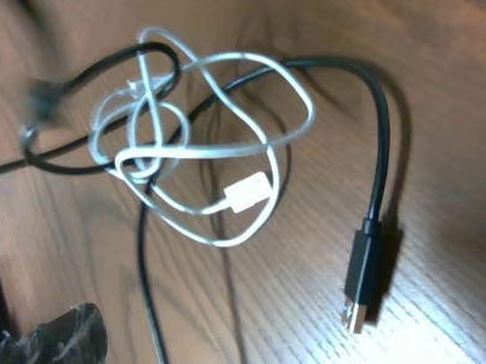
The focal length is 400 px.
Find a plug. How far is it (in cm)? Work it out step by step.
Pixel: (366, 245)
Edges: (351, 331), (372, 221)
Apparent span = √((372 - 351)² + (331 - 221)²) = 112 px
Physical span ≈ 4.6 cm
Depth = focal length · physical span / apparent span = 400 · 4.6 / 112 = 16.4 cm
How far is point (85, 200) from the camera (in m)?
0.327
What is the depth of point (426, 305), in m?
0.149
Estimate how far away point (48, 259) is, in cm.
35.5
